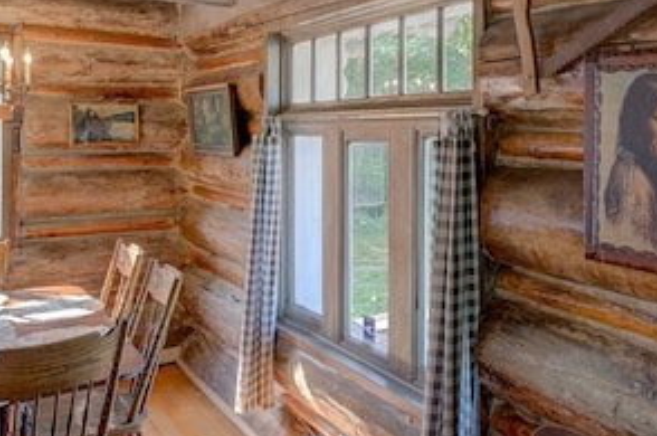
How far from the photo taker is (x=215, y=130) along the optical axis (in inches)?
174

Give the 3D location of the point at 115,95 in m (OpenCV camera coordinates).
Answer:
(-1.66, -1.00, 4.89)

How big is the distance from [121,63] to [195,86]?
61 cm

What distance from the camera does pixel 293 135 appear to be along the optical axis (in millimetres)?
3716

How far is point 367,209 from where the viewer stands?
10.3 ft

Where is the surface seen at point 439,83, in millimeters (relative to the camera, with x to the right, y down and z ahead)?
(486, -588, 2556)

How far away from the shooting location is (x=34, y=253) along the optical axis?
477 cm

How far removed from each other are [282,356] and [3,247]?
1.88 metres

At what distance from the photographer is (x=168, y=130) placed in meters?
5.12

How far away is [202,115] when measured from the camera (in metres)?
4.60

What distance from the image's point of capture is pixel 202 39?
460 cm

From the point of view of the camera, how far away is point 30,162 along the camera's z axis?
4.68 m

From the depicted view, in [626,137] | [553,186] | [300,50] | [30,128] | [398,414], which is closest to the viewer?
[626,137]

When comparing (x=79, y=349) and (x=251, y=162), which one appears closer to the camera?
(x=79, y=349)

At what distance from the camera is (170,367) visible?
5099 mm

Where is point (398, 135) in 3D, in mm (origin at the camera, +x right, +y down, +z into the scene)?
(333, -392, 2770)

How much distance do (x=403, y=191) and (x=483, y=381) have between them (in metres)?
0.91

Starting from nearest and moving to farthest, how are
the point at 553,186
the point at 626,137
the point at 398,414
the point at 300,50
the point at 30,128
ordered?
the point at 626,137 < the point at 553,186 < the point at 398,414 < the point at 300,50 < the point at 30,128

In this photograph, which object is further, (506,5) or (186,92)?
(186,92)

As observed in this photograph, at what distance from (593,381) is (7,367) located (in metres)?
1.78

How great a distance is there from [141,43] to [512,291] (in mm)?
3828

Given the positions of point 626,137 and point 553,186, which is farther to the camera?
point 553,186

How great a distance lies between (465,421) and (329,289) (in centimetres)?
127
